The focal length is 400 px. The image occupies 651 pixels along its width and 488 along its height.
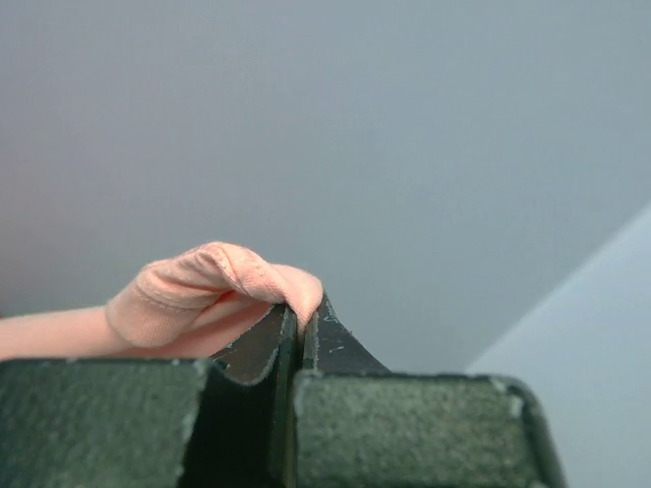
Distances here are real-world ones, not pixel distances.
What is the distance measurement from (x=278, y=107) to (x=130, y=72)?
0.156m

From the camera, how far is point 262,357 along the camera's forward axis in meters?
0.080

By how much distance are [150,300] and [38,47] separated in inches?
14.21

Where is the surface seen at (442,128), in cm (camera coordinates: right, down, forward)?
(16.0, -15.9, 53.4)

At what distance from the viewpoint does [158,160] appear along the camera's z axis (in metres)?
0.467

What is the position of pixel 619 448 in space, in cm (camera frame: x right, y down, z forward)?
(52.9, 36.2, 70.5)

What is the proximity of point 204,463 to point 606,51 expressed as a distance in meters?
0.672

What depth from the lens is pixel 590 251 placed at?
2.633ft

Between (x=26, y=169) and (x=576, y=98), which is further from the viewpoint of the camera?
(x=576, y=98)

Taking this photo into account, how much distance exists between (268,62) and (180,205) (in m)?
0.211

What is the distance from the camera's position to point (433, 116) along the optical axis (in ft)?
1.701

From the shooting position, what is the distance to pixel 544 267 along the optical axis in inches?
31.50

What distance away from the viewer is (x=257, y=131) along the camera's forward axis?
18.67 inches

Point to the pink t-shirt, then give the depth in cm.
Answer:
[209,290], 14.5 cm

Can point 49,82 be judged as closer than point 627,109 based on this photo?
Yes

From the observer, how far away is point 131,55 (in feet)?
1.281

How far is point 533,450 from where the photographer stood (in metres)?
0.030
